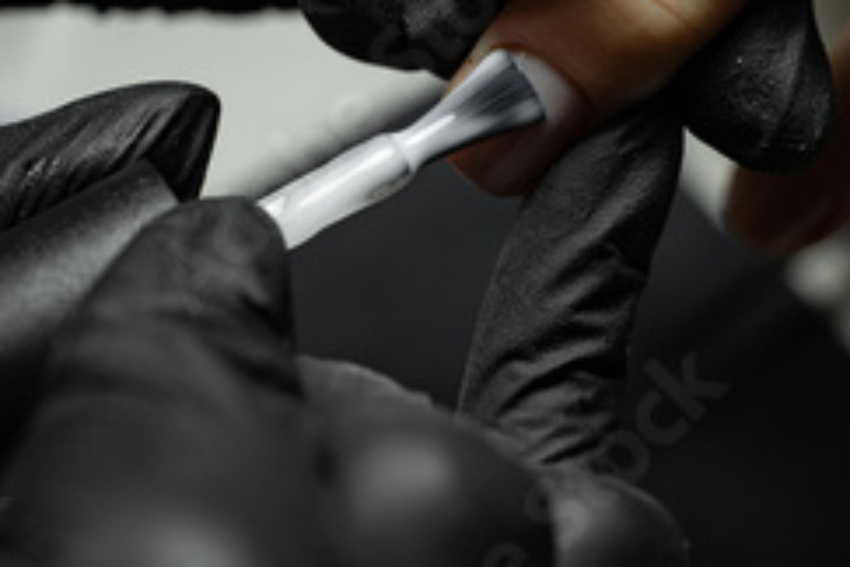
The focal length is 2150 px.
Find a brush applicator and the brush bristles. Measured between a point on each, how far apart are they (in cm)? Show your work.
Brush applicator: at (411, 148), depth ≈ 17.2 cm
Brush bristles: at (477, 110), depth ≈ 17.7 cm
Offset across the image ≈ 0.6 cm
Depth offset = 17.7 - 17.2 = 0.5 cm
Total distance = √(offset across the image² + depth offset²) = √(0.6² + 0.5²) = 0.8 cm
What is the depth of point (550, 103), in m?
0.178
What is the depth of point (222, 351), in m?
0.147
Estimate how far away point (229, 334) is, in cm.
14.9
